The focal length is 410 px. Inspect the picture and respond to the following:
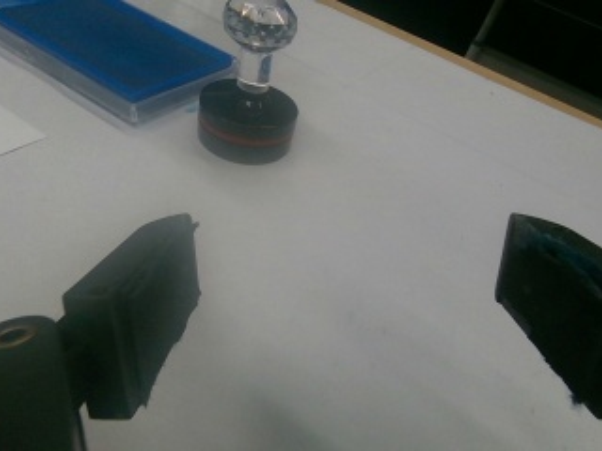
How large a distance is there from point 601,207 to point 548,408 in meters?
0.181

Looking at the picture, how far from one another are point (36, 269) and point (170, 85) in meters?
0.125

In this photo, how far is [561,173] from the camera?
0.291m

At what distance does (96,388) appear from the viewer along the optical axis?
67 mm

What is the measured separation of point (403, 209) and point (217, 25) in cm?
23.5

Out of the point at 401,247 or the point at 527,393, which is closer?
the point at 527,393

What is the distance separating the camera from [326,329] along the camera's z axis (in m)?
0.157

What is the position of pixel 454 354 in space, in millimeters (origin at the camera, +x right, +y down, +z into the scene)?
(61, 52, 161)

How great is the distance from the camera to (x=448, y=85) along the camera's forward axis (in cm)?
35.7

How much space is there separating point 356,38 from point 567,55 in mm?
1360

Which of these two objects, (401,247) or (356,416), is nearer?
(356,416)

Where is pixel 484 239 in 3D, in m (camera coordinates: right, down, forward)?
(0.099, 0.008, 0.216)

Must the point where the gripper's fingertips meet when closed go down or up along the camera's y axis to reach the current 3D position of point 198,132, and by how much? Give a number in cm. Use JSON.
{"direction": "up", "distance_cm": 5.9}

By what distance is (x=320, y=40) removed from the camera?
366mm

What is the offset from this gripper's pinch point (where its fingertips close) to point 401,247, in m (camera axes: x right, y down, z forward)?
(0.036, 0.002, 0.086)

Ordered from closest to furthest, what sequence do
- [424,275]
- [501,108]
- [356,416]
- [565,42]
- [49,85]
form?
[356,416]
[424,275]
[49,85]
[501,108]
[565,42]

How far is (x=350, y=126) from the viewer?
0.268 metres

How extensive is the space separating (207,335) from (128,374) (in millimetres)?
79

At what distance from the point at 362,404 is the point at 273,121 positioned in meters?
0.138

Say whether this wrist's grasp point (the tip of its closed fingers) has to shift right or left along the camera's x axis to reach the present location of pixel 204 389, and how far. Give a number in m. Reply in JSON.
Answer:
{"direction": "left", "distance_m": 0.044}

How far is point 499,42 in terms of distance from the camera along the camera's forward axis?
1.459 meters

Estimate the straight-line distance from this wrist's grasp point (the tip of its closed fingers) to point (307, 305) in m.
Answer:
0.057

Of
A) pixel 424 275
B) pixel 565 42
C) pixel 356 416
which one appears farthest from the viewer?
pixel 565 42

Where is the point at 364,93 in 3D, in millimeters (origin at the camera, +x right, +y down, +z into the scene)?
(48, -101, 309)

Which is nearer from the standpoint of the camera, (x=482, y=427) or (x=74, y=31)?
(x=482, y=427)

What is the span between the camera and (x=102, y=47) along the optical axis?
0.797 ft

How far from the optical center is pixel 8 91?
0.219m
